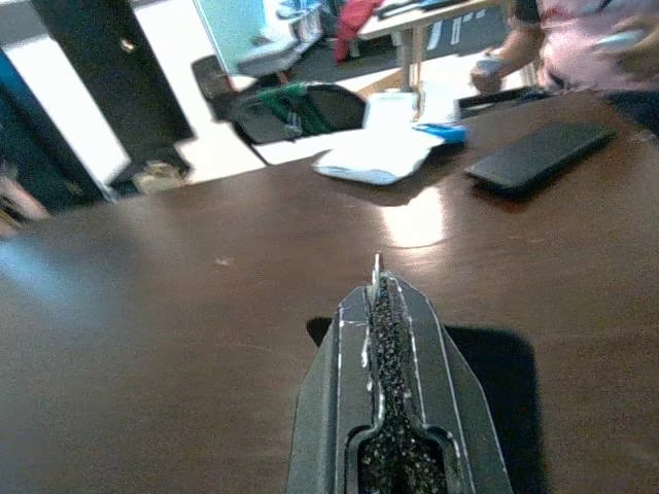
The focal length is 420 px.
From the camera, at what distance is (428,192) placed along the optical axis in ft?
1.502

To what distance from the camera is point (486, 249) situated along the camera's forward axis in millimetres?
364

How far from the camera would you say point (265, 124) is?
3.288 ft

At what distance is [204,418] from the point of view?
30.6 centimetres

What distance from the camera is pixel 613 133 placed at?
439mm

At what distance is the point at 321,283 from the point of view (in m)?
0.385

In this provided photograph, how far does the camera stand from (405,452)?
62mm

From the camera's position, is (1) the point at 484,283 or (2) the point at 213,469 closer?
(2) the point at 213,469

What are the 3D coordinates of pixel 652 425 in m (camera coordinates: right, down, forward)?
(0.176, 0.099, 0.224)

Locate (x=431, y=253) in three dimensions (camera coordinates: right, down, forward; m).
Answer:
(0.092, 0.007, 0.379)

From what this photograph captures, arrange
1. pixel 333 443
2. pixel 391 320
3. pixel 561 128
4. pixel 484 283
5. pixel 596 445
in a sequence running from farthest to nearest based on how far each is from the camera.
pixel 561 128
pixel 484 283
pixel 596 445
pixel 391 320
pixel 333 443

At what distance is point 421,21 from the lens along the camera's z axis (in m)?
1.119

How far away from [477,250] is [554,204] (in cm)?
9.4

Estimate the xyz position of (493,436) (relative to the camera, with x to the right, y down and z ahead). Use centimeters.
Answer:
(2.5, 3.0, 6.3)

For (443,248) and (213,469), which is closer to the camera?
(213,469)

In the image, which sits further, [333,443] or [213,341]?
[213,341]

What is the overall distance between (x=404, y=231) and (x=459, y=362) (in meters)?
0.346

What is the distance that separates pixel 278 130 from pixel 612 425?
3.000ft

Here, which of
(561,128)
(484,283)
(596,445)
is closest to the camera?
(596,445)

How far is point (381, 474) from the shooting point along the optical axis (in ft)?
0.198

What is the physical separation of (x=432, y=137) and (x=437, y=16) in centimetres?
79.7

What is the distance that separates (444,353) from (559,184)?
0.398 metres
